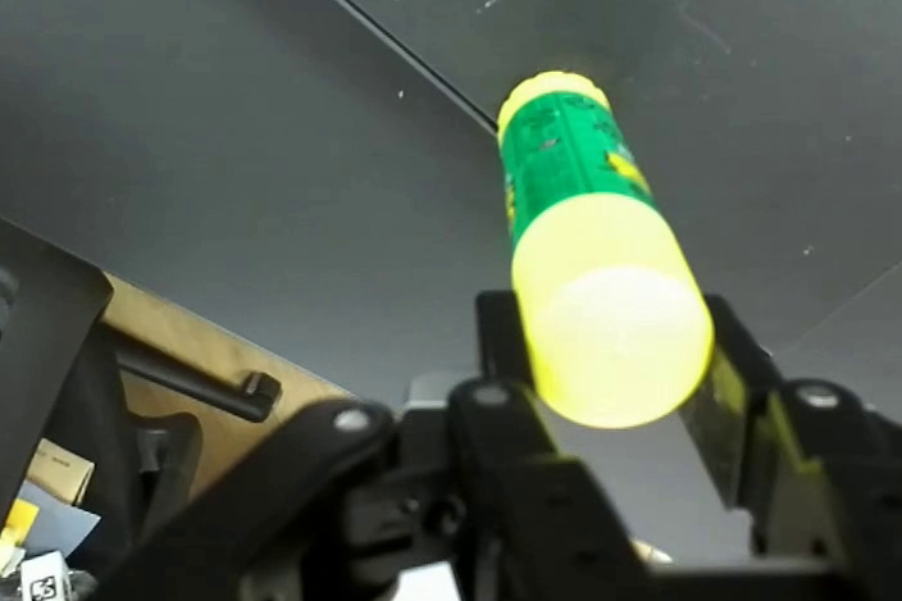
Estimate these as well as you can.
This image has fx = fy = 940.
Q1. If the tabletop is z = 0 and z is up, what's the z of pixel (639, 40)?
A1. Its height is 0.078 m.

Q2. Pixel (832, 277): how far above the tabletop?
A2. It's 0.078 m up.

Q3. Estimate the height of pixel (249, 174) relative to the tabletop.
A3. Its height is 0.000 m.

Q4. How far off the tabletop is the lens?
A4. It's 0.316 m up.

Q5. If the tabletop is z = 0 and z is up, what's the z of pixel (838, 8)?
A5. Its height is 0.078 m.

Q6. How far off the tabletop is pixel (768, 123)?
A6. It's 0.078 m up.

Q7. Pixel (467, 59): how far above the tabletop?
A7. Its height is 0.079 m.

